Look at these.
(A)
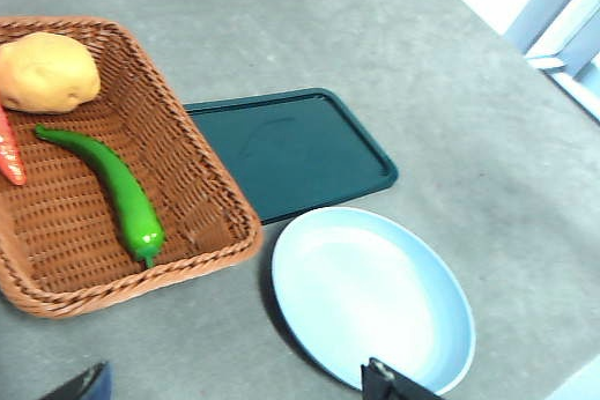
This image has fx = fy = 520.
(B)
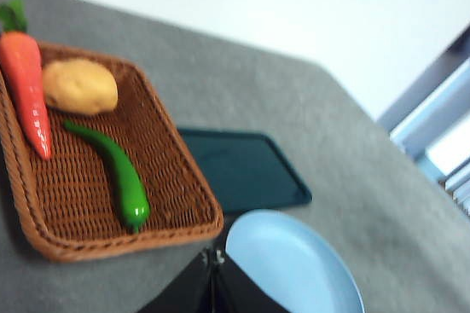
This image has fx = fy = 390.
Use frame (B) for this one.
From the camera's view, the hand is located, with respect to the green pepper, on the right.
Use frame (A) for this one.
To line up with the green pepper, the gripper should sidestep left.
